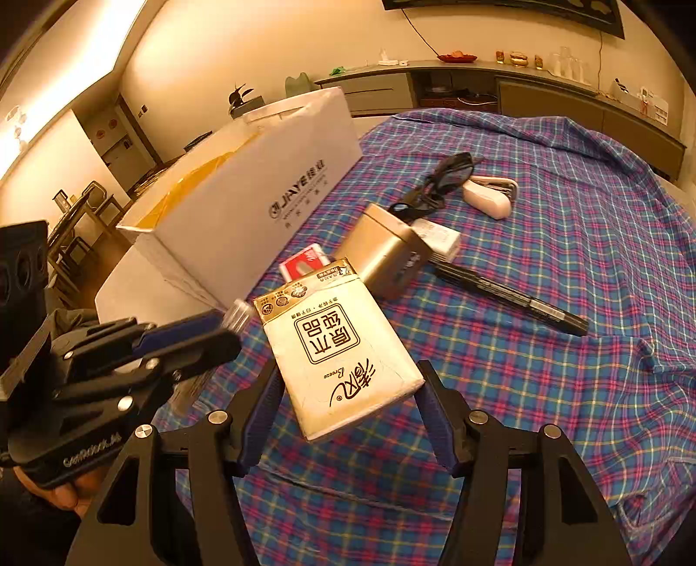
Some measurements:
viewer distance to point (x=339, y=202) ... 0.310 m.
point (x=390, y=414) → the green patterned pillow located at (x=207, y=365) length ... Can't see any green patterned pillow.
measured depth of the plaid cloth located at (x=566, y=261) ... 0.176 m.
cream tissue pack visible ... Y.
measured depth of point (x=338, y=523) ... 0.119 m.
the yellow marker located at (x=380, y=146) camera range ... Not visible.
